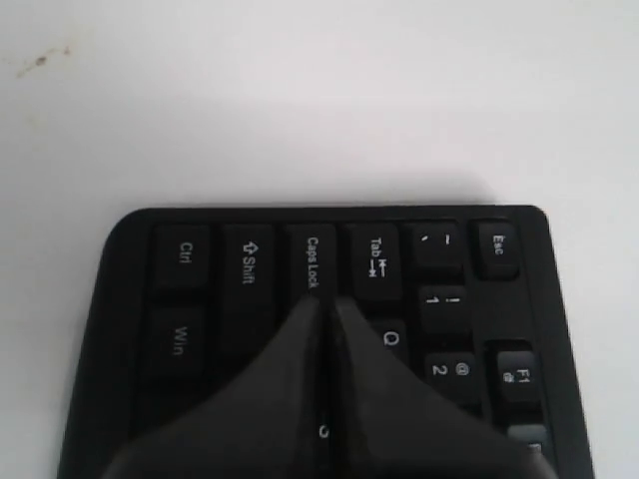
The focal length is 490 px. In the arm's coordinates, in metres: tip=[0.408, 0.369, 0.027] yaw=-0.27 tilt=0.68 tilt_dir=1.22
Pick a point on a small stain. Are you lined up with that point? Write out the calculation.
Small stain: pixel (39, 62)
Where the gripper would land if it went straight down: (312, 364)
Gap right in the image ~ -0.103 m
Gap up in the image ~ 0.105 m
Image right, in the arm's axes = (cos(yaw), sin(yaw)) = (cos(-0.27), sin(-0.27)) = (0.964, -0.267)
Image up, in the arm's axes = (-sin(yaw), cos(yaw)) = (0.267, 0.964)
Move = gap right * image right + gap up * image up = -0.103 * (0.964, -0.267) + 0.105 * (0.267, 0.964) = (-0.071, 0.129) m
Goal = tip + move = (0.408, 0.369) + (-0.071, 0.129) = (0.337, 0.498) m
Length of the move = sqrt((-0.071)**2 + 0.129**2) = 0.147 m
Lined up (within 0.02 m)? 0.147 >= 0.02, so no
